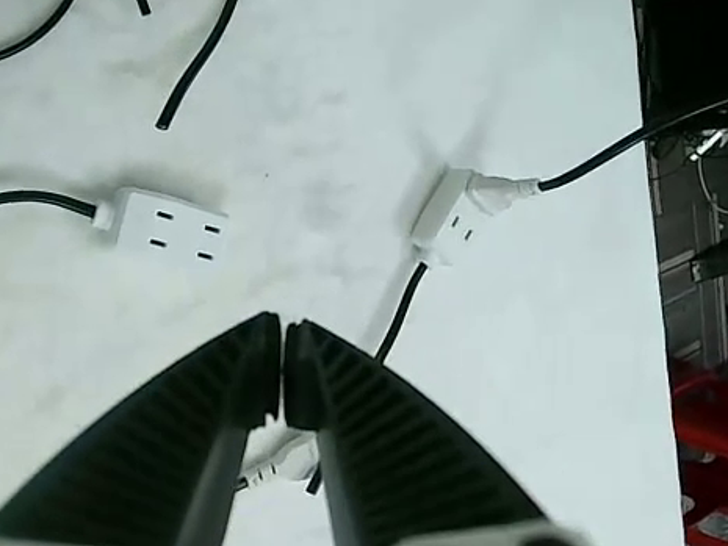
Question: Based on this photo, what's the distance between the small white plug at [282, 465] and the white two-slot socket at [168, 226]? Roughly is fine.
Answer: 136 mm

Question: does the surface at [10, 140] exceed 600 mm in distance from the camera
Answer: No

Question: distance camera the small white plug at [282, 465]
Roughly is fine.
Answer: 347 mm

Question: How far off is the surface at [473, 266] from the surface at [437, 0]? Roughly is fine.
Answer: 140 mm

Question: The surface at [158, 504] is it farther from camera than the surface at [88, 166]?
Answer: No

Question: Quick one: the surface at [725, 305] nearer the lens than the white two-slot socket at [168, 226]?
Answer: No

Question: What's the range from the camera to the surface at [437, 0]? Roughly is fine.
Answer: 361 mm

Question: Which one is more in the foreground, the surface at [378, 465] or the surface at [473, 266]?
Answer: The surface at [378, 465]

